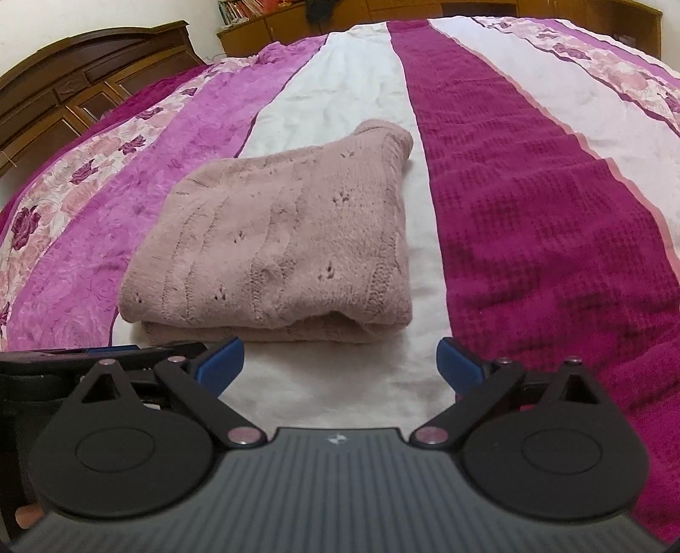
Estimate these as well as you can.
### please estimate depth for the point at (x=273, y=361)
7.7 inches

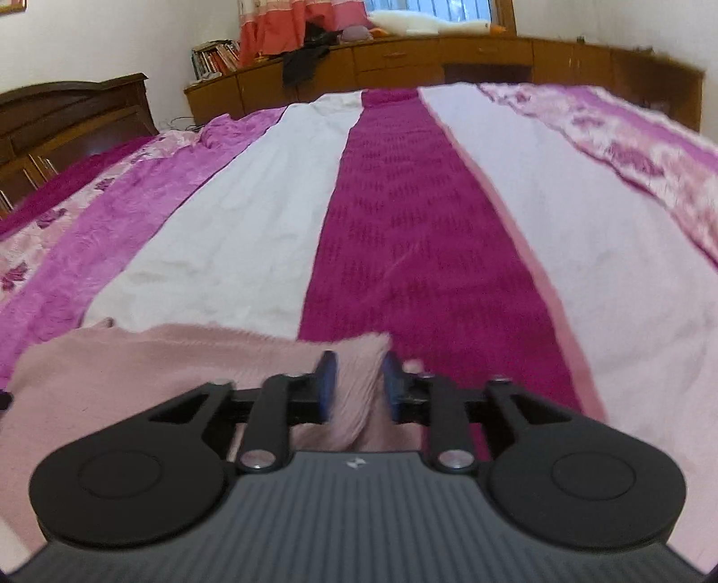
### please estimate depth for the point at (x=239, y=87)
73.4 inches

